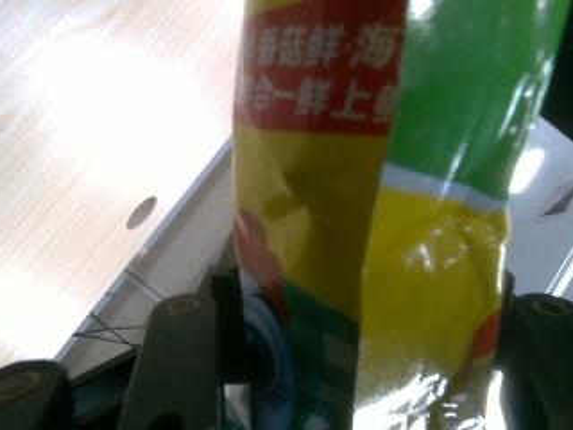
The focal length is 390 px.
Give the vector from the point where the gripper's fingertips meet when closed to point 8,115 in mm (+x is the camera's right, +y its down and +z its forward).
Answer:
(-172, -63, 116)

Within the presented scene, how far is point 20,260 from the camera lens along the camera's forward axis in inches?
13.12

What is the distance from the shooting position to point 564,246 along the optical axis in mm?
2478

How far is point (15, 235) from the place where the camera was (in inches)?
11.99

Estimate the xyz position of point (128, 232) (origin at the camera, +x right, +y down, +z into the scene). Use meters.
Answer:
(-0.199, 0.021, 0.501)

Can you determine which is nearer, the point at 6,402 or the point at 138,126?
the point at 6,402

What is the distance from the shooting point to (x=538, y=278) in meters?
2.491

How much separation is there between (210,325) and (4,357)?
18.55 inches

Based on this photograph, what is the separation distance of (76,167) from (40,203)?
1.47 inches

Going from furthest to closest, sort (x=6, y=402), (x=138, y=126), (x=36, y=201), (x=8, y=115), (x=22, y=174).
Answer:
(x=138, y=126), (x=36, y=201), (x=22, y=174), (x=8, y=115), (x=6, y=402)

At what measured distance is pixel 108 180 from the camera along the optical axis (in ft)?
1.223

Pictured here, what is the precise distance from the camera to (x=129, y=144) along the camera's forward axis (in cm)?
36.5

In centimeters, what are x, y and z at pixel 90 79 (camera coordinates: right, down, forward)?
(-13.0, -9.0, 26.5)

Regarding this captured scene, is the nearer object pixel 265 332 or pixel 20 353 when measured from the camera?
pixel 265 332

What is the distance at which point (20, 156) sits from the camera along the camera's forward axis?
0.257 m

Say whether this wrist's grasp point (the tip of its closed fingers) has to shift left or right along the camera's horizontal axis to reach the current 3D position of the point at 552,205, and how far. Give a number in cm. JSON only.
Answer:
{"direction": "right", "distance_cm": 188.2}

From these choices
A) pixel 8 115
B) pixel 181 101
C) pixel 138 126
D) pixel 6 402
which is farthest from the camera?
pixel 181 101

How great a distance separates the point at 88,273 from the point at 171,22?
1.033 ft

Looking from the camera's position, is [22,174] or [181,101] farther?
[181,101]

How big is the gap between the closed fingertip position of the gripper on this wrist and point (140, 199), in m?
0.405

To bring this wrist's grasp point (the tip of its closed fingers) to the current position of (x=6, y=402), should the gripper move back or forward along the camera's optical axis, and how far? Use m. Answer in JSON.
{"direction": "back", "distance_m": 0.055}

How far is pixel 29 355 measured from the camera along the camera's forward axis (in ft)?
1.575

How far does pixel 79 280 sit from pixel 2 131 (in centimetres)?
27.4

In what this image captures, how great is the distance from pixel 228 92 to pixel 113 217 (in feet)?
0.659

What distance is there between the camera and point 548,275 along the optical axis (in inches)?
96.84

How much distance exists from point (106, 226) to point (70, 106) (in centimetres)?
19.6

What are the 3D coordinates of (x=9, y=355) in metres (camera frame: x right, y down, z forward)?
(-0.297, 0.151, 0.432)
